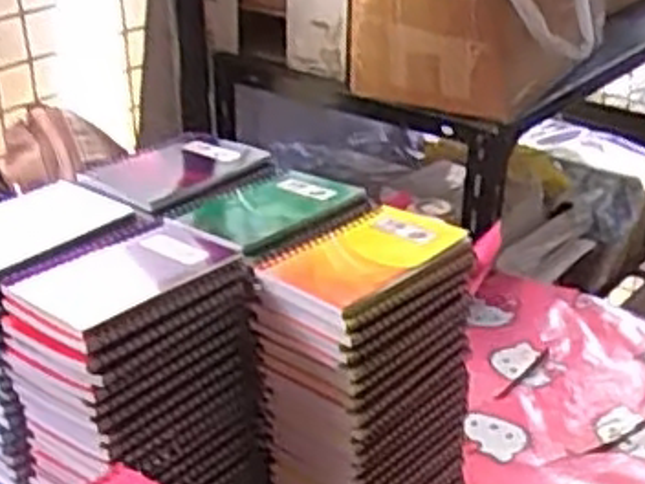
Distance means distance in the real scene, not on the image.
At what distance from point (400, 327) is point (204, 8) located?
0.892m

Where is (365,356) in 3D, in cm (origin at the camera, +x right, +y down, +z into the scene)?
(2.8, 7.4, 67.0)

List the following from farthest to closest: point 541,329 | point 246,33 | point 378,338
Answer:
point 246,33 → point 541,329 → point 378,338

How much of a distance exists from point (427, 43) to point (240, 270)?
2.172ft

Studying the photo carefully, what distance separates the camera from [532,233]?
1476 mm

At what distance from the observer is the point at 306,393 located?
2.275 ft

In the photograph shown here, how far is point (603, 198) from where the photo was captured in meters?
1.648

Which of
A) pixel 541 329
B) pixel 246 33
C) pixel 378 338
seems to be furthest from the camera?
pixel 246 33

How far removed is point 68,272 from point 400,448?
1.113ft

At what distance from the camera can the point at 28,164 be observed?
123.8 centimetres

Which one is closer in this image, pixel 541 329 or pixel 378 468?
pixel 378 468

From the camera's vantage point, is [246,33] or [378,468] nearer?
[378,468]

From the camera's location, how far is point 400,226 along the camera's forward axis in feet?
2.461

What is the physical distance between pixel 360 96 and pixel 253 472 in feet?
2.301

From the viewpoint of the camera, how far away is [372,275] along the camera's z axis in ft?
2.269

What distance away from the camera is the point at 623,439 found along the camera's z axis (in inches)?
38.58

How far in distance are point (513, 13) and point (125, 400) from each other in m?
0.760

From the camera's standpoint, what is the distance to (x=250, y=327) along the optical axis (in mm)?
734

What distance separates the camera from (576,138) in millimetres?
1939

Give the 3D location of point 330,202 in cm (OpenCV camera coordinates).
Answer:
(0.7, -2.9, 79.2)

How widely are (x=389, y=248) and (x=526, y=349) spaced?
449 millimetres

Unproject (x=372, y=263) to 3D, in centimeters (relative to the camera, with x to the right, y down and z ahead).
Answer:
(3.5, 1.5, 71.2)
